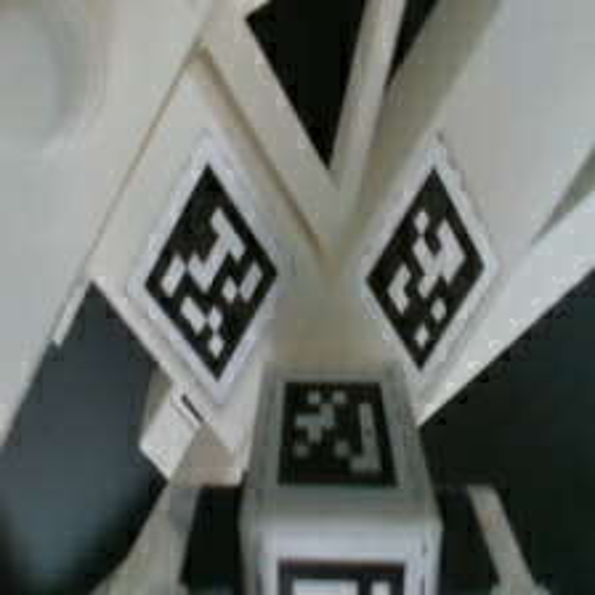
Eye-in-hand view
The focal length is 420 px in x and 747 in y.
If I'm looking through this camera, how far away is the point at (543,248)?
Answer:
About 6.8 inches.
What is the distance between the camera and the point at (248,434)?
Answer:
Approximately 3.9 inches.
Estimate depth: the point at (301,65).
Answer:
Maybe 6.8 inches.
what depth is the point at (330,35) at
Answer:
Somewhere near 6.8 inches.
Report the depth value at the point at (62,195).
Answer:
3.2 inches or so.
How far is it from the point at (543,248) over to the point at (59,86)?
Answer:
approx 6.9 inches
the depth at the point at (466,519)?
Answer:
About 2.9 inches from the camera.
